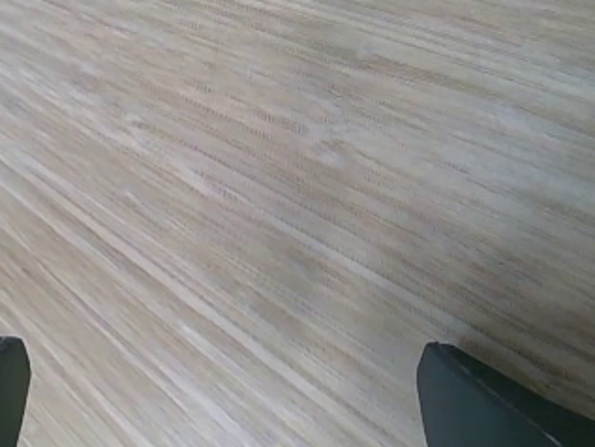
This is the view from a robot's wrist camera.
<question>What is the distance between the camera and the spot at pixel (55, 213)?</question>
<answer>The depth is 26.2 centimetres.</answer>
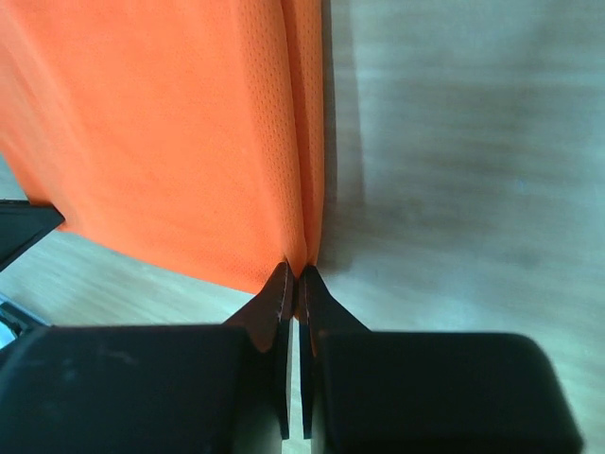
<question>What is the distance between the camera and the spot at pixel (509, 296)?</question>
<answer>The depth is 11.9 centimetres.</answer>
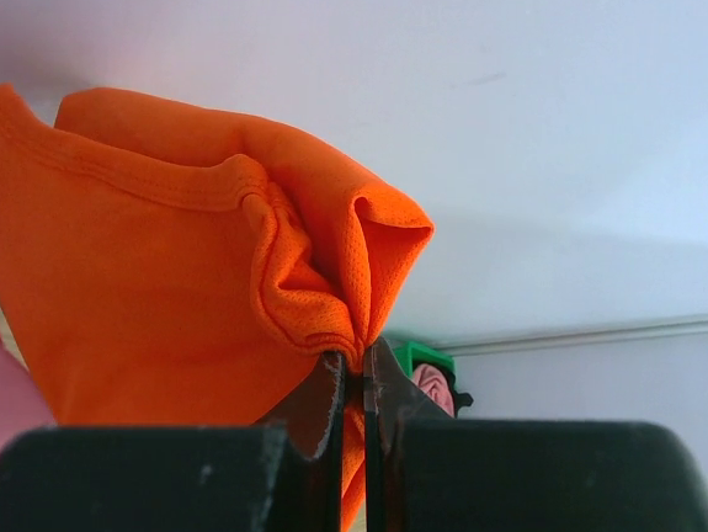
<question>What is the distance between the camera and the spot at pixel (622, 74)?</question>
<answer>The depth is 25.2 centimetres.</answer>
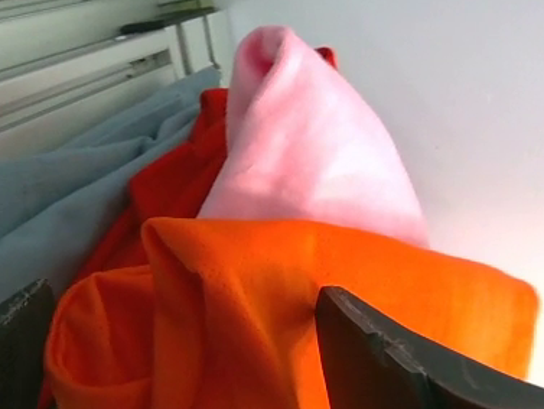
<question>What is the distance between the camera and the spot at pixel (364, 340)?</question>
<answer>The depth is 11.2 centimetres.</answer>
